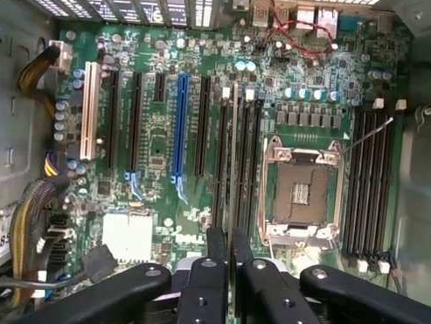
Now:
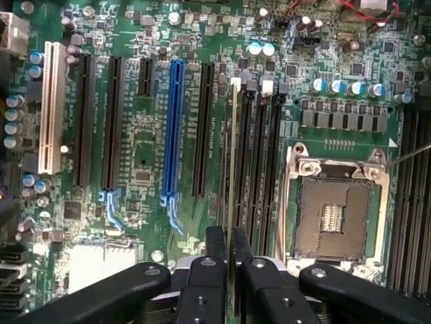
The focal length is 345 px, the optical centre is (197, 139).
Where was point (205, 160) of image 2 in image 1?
[204, 149]
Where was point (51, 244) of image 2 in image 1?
[87, 213]
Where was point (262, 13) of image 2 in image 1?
[246, 40]
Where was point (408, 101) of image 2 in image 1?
[357, 104]
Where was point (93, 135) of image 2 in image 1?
[120, 130]
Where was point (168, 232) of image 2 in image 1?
[176, 204]
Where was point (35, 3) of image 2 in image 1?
[76, 31]
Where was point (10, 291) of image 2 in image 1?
[58, 248]
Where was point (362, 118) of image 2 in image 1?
[322, 117]
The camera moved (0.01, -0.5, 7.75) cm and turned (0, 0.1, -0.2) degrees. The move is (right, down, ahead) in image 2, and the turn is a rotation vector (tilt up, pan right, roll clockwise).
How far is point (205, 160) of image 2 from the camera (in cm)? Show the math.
Match in image 1: (204, 149)
Lens distortion: small
With the camera's turn undone = (204, 149) rotated by (0, -0.1, 0.2) degrees = (203, 149)
Parallax in y = 149 − 160 = -11 px
Pixels from centre = 149 − 139 = 10 px
Depth = (focal length × move down − pixels from centre × move ahead) ÷ parallax = (345 × (-0.5) − 10 × 7.75) ÷ (-11) = (-172.5 − 77.5) ÷ (-11) = -250 ÷ (-11) = 22.7 cm
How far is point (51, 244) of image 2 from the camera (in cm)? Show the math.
Match in image 1: (87, 213)
Lens distortion: small
With the camera's turn undone = (87, 213) rotated by (0, -0.1, 0.2) degrees = (86, 213)
Parallax in x = 86 − 51 = 35 px
Pixels from centre = 86 − 197 = -111 px
Depth = (focal length × move right − pixels from centre × move ahead) ÷ parallax = (345 × 0.01 − (-111) × 7.75) ÷ 35 = (3.45 − (-860.25)) ÷ 35 = 863.7 ÷ 35 = 24.7 cm
